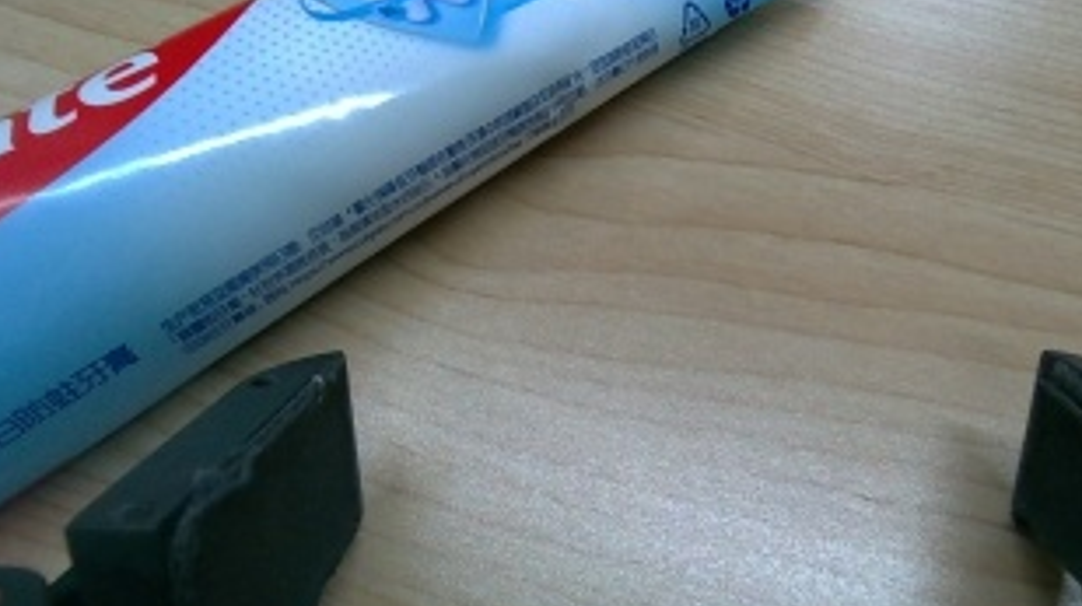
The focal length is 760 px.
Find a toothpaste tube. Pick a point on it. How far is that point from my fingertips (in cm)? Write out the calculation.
Where the fingertips would meet: at (678, 387), depth ≈ 11.2 cm
Toothpaste tube: at (120, 229), depth ≈ 8.8 cm
Forward = object depth − fingertip depth = 8.8 − 11.2 = -2.4 cm
Right of the fingertips ≈ -6.7 cm
Down from the fingertips ≈ -2.0 cm
Total distance = √(forward² + right² + down²) = √((-2.4)² + (-6.7)² + (-2.0)²) = 7.4 cm
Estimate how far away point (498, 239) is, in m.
0.122
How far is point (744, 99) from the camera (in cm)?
13.5
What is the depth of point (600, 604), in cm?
9.7
